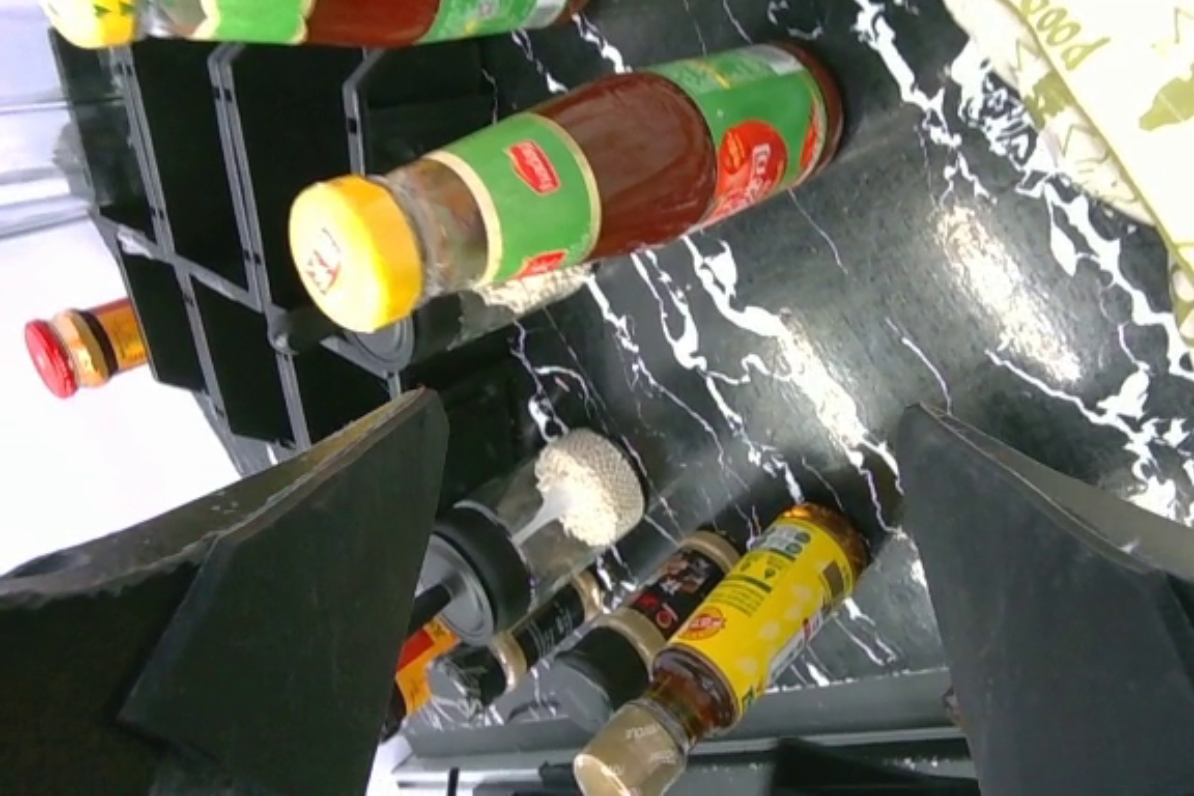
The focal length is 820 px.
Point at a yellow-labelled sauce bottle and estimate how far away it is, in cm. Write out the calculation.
Position in the image: (772, 604)
Edges: (682, 628), (759, 695)
Size in the image = sqrt((759 - 682)^2 + (695 - 628)^2) = 102 px
Physical size ≈ 3.6 cm
Distance from the camera = focal length * physical size / size in the image = 820 * 3.6 / 102 = 28.9 cm
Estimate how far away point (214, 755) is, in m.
0.08
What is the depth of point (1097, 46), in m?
0.20
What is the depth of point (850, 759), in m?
0.28
